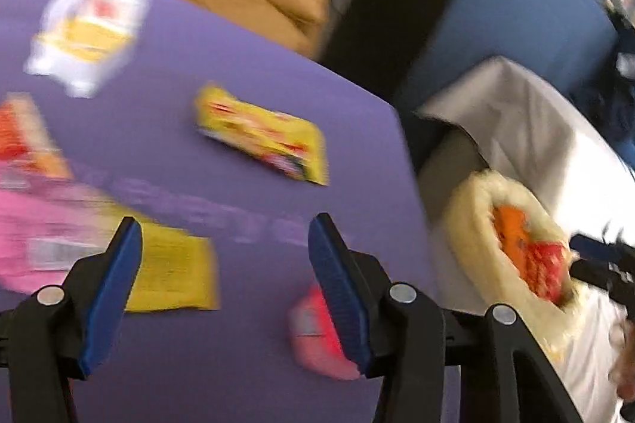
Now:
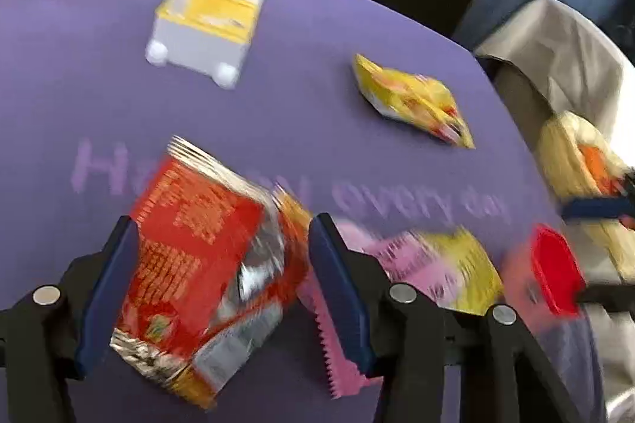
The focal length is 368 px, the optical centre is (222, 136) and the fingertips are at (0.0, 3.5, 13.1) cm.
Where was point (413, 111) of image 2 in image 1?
[237, 137]
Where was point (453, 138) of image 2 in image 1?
[289, 169]
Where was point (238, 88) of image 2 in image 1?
[92, 100]
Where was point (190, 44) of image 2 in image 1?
[57, 62]
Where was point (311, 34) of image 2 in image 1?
[186, 68]
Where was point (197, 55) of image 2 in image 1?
[60, 71]
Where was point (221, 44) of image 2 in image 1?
[76, 64]
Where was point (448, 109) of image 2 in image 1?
[298, 145]
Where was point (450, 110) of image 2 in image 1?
[301, 147]
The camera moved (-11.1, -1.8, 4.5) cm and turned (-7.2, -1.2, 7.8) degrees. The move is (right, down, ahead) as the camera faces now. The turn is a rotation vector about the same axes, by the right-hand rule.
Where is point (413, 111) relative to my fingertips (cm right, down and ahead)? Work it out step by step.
Same point in image 1: (237, 137)
Lens distortion: too large to triangulate
Depth by eye: about 22.0 cm
Right of the camera: about 12.6 cm
Down from the camera: about -1.6 cm
Offset = (right, down, depth) - fingertips = (12.6, -1.6, 22.0) - (0.0, 3.5, 13.1) = (12.6, -5.1, 8.9) cm
Would closing now pinch that exact spot? no
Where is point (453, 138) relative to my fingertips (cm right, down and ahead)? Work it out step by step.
Same point in image 1: (289, 169)
Lens distortion: too large to triangulate
Depth by eye: about 22.9 cm
Right of the camera: about 16.7 cm
Down from the camera: about 0.1 cm
Offset = (right, down, depth) - fingertips = (16.7, 0.1, 22.9) - (0.0, 3.5, 13.1) = (16.7, -3.4, 9.8) cm
Would closing now pinch that exact spot? no
